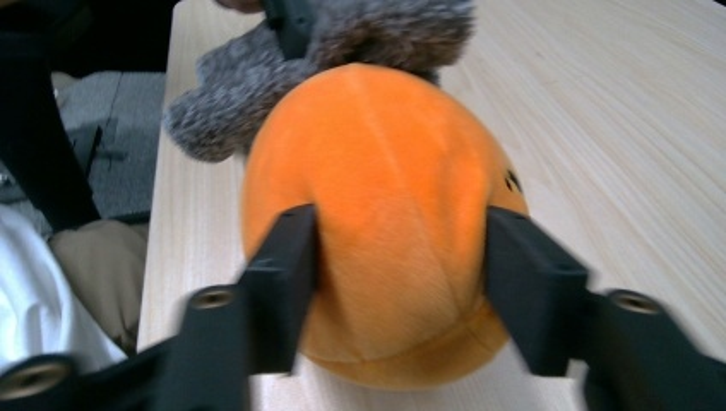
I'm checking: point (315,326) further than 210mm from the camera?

no

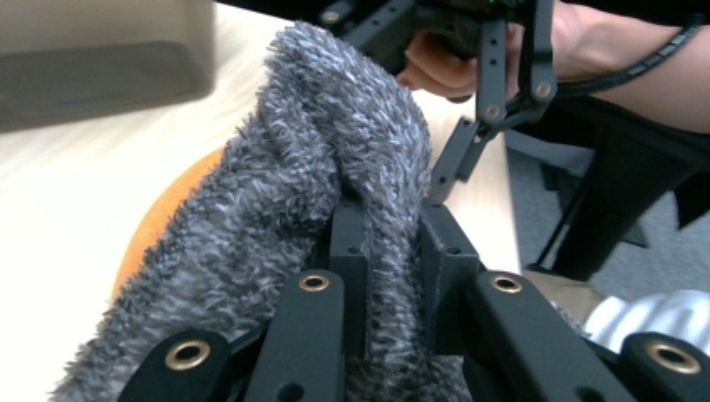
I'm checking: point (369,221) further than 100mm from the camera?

no

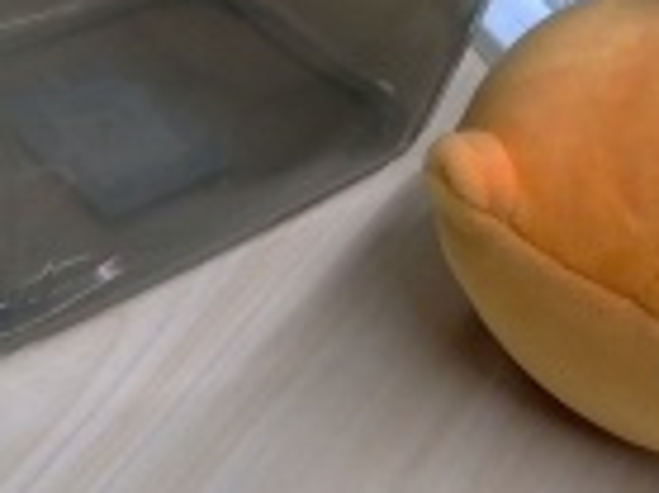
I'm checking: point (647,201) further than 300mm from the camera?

no

